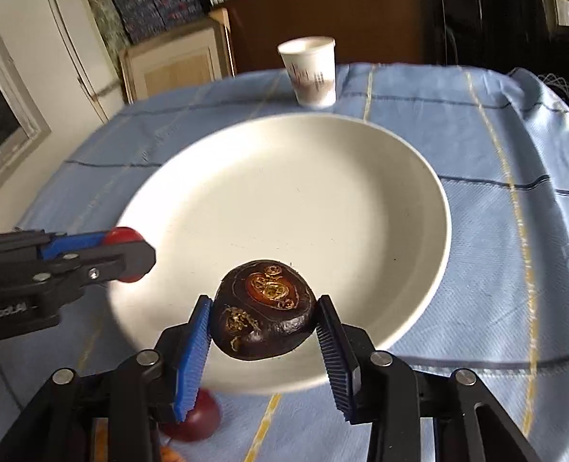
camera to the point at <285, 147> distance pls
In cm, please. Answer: 28.5 centimeters
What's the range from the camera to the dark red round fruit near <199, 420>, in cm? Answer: 12.3 centimeters
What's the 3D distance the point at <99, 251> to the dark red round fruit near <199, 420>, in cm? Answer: 9.9 centimeters
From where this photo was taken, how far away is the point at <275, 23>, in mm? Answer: 970 millimeters
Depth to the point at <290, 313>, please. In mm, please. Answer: 106 millimeters
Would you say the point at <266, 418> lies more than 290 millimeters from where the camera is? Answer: no
